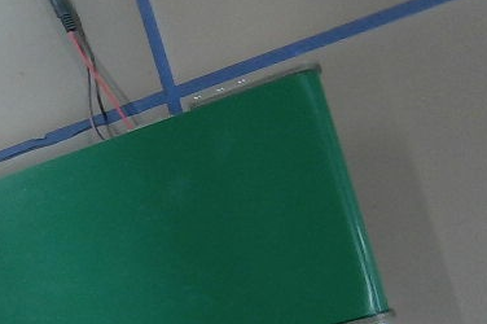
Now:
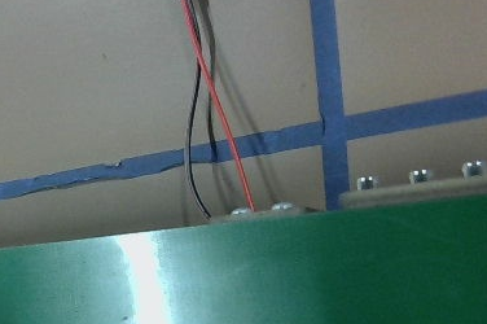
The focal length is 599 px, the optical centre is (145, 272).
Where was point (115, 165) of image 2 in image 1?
[42, 137]
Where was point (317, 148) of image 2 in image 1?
[165, 105]
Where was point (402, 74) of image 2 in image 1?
[200, 59]
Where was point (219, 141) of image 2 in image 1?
[108, 111]
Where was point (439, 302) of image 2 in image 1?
[240, 140]
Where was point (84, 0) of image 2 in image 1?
[0, 41]
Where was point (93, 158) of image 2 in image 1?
[25, 137]
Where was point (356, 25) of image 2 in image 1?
[172, 37]
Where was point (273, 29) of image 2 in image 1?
[127, 44]
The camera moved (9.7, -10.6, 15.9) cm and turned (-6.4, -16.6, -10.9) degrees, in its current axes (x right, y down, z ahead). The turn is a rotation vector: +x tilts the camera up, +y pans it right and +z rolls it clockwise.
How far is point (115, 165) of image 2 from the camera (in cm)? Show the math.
Match in image 1: (42, 137)
Lens distortion: small
Without the rotation = (42, 137) rotated by (6.4, 16.6, 10.9) degrees = (250, 64)
Shift in x = 250 - 115 = 135 px
Pixels from centre = 250 - 145 = 105 px
Depth = (focal length * move right - pixels from centre * move ahead) / shift = (599 * 9.7 - 105 * 15.9) / 135 = (5810.3 - 1669.5) / 135 = 4140.8 / 135 = 30.7 cm
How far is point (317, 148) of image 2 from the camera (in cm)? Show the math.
Match in image 1: (165, 105)
Lens distortion: small
Without the rotation = (165, 105) rotated by (6.4, 16.6, 10.9) degrees = (392, 42)
Shift in y = 42 - 148 = -106 px
Pixels from centre = 42 - 272 = -230 px
Depth = (focal length * move down - pixels from centre * move ahead) / shift = (599 * (-10.6) - (-230) * 15.9) / (-106) = (-6349.4 - (-3657)) / (-106) = -2692.4 / (-106) = 25.4 cm
